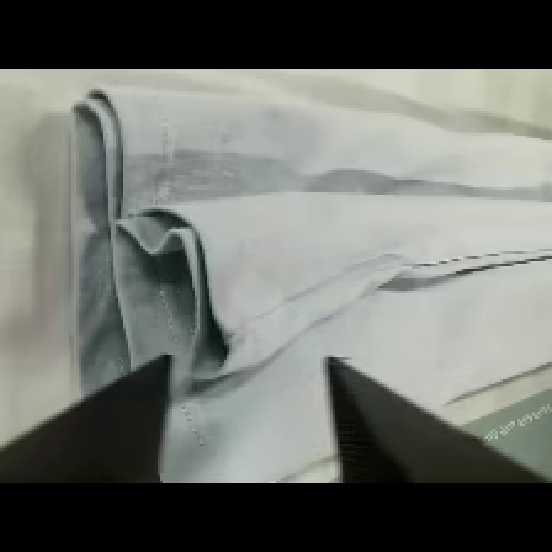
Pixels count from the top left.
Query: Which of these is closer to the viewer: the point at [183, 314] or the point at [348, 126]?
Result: the point at [183, 314]
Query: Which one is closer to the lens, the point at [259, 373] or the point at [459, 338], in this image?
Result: the point at [259, 373]
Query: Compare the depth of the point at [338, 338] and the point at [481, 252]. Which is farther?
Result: the point at [481, 252]
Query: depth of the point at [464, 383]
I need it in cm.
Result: 37.4 centimeters
